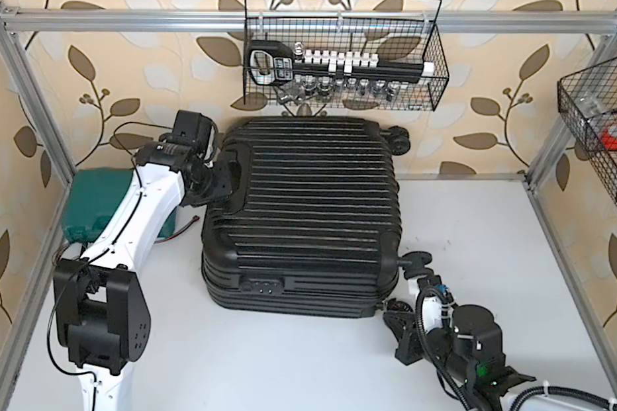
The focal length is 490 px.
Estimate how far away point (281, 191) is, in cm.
92.1
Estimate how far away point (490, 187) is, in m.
1.20
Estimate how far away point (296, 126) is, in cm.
103.1
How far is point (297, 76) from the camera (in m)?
0.90
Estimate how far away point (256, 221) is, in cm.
87.7
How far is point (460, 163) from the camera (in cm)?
124.9
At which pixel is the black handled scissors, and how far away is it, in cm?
(266, 68), 88.2 cm
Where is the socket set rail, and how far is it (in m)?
(347, 68), 0.828 m
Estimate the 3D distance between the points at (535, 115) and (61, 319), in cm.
108.5
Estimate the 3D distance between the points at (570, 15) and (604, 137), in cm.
27.0
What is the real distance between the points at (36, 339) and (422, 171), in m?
0.98
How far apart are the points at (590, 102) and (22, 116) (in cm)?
115.5
